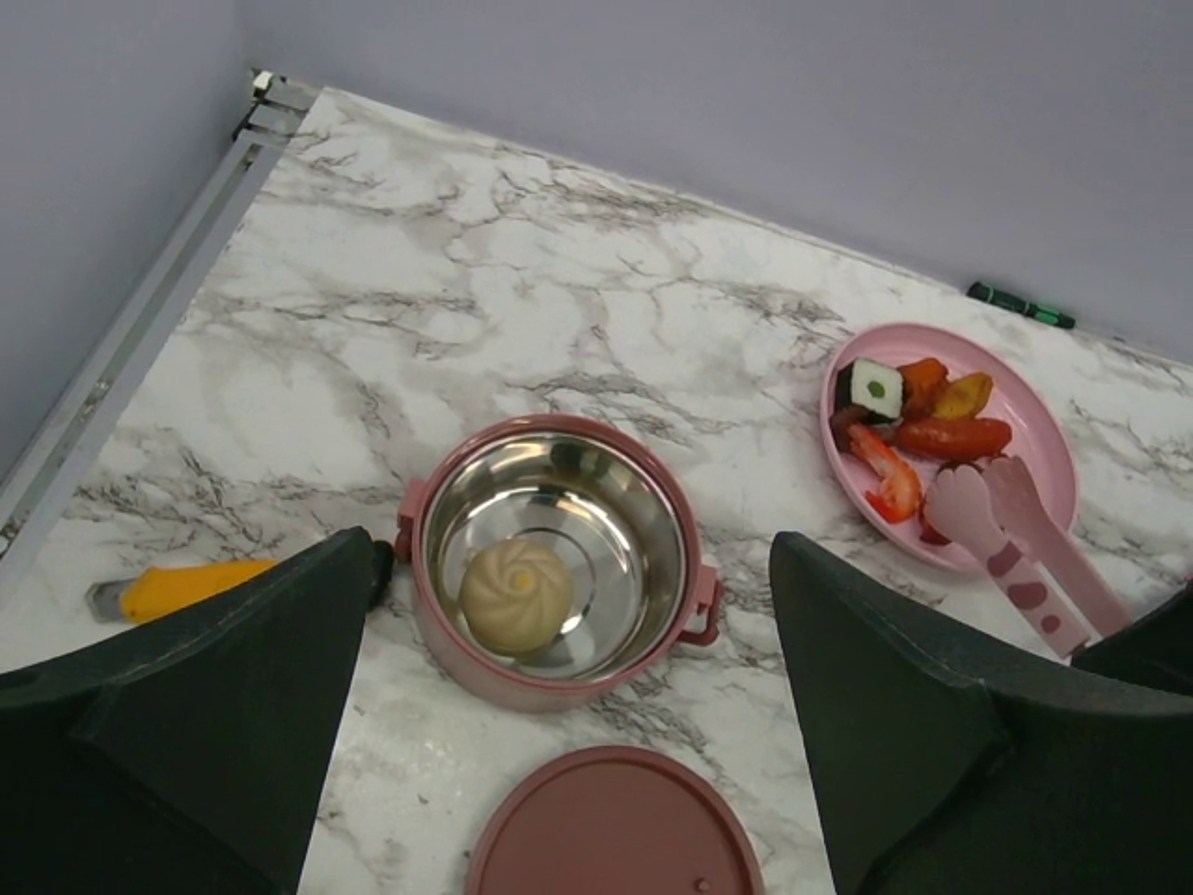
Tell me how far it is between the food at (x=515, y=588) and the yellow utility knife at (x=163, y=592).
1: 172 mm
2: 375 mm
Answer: 1
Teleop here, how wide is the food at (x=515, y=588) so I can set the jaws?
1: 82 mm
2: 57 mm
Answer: 2
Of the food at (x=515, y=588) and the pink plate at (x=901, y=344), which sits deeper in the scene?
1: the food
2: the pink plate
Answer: 2
